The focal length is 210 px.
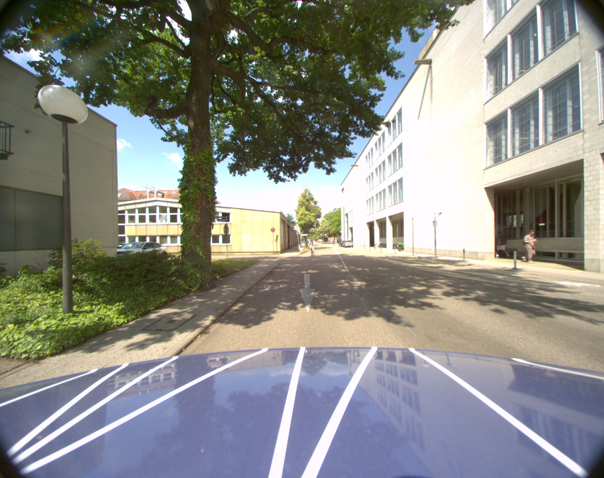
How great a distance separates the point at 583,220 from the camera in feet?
28.9

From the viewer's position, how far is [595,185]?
850 centimetres

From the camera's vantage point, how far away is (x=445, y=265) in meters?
12.2

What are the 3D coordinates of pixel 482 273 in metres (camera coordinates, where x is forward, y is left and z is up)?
(9.33, -7.89, -1.41)

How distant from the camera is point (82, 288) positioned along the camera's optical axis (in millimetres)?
4611

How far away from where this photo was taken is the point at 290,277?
31.0 ft

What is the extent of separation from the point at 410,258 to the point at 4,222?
70.1 ft

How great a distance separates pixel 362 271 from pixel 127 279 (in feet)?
28.7

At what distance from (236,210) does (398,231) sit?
24680 mm

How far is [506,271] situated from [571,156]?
560cm

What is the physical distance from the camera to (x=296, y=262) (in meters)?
16.2

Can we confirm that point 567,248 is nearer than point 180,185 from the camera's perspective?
No

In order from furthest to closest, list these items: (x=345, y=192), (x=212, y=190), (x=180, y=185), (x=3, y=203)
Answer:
1. (x=345, y=192)
2. (x=3, y=203)
3. (x=212, y=190)
4. (x=180, y=185)

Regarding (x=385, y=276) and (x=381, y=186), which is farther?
(x=381, y=186)

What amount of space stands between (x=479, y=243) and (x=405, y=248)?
10.7m

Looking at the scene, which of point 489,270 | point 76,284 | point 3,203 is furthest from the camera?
point 489,270

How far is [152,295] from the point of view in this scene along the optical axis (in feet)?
16.3

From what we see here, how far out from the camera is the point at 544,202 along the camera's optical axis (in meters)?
13.8

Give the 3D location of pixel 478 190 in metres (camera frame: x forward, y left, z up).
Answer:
(14.25, -11.81, 3.38)

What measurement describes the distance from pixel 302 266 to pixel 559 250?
14497 millimetres

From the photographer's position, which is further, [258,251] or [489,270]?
[258,251]

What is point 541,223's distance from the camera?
13921 mm

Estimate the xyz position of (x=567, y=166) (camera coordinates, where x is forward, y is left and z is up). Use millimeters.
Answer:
(9715, -12109, 3418)
